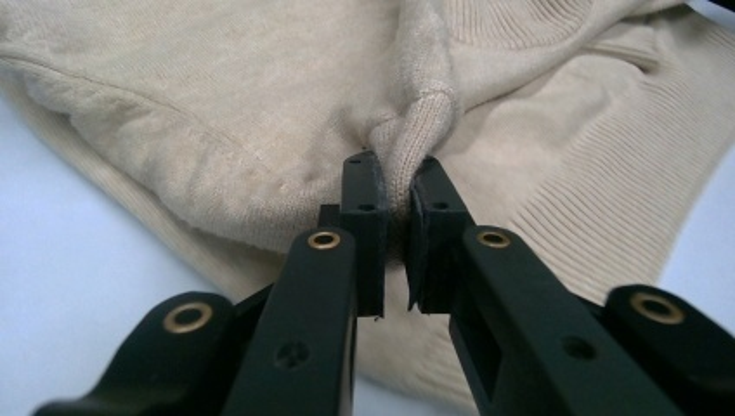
Q1. From where this photo was taken, how far away is point (174, 210)? Tell me briefly.
A1. Looks like 12.9 cm.

Q2. From where this photo was taken, how far away is point (371, 285)? Tell me briefly.
A2. Looks like 8.5 cm.

Q3. From where this photo was taken, how far away is point (226, 182)? Tell me briefly.
A3. Looks like 12.1 cm.

